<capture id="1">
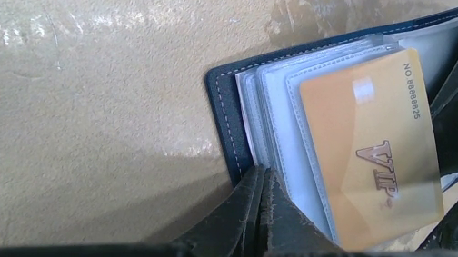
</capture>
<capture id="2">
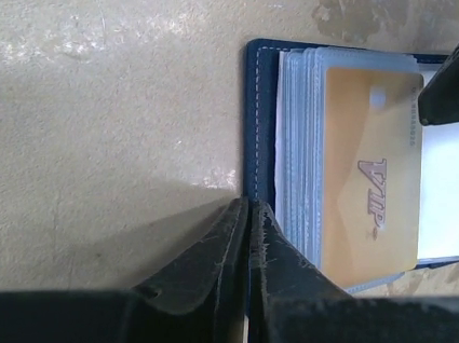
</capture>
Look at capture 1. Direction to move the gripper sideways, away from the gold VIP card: left.
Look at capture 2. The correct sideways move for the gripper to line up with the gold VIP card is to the right.
